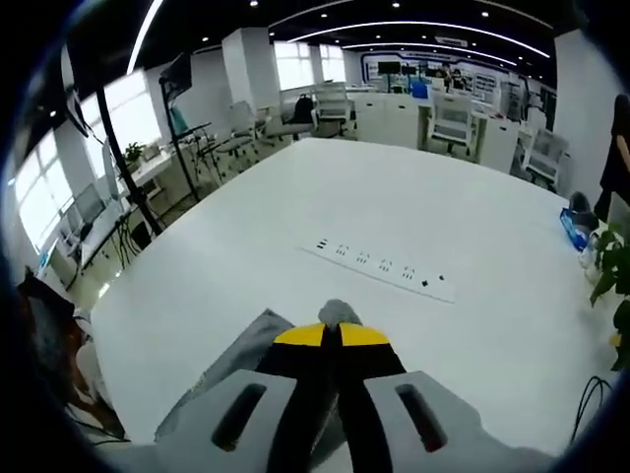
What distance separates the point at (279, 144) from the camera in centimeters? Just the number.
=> 337.1
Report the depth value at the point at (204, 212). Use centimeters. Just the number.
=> 56.6
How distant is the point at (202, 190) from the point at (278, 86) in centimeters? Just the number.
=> 316.8
